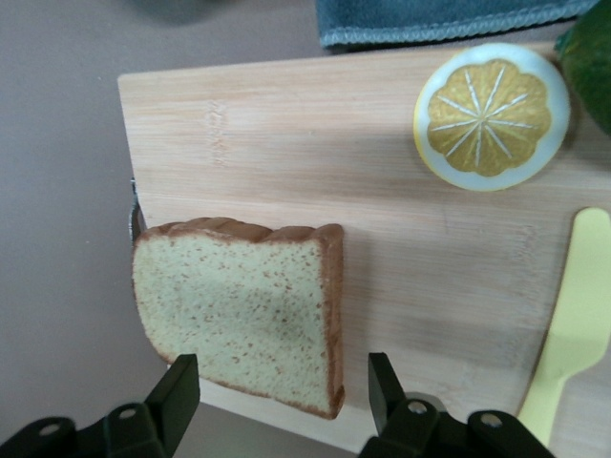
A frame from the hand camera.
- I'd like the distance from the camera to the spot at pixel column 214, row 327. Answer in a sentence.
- Relative to the camera, the spot at pixel column 214, row 327 sits at a depth of 231 mm.
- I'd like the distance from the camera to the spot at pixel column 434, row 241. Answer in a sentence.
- Relative to the camera, the spot at pixel column 434, row 241 sits at a depth of 179 mm.
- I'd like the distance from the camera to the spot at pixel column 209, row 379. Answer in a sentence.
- Relative to the camera, the spot at pixel column 209, row 379 sits at a depth of 248 mm.
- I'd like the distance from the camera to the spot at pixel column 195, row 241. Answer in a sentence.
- Relative to the camera, the spot at pixel column 195, row 241 sits at a depth of 215 mm.
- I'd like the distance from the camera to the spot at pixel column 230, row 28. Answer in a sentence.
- Relative to the camera, the spot at pixel column 230, row 28 sits at a depth of 196 mm.
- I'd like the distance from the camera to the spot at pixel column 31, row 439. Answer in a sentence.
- Relative to the camera, the spot at pixel column 31, row 439 sits at a depth of 97 mm.
